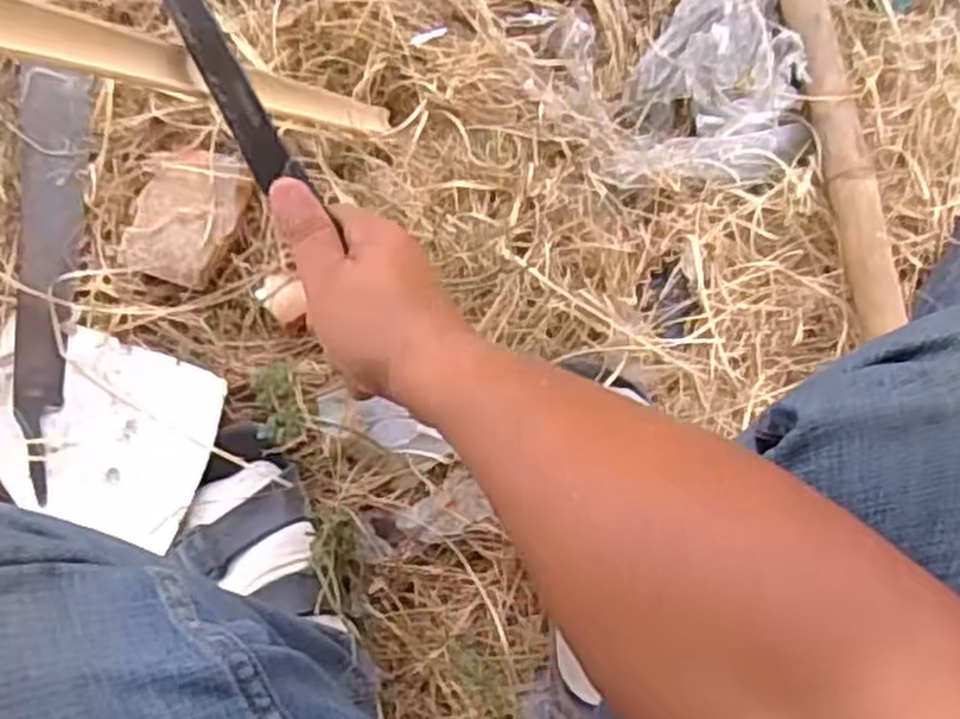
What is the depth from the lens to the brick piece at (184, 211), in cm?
62.6
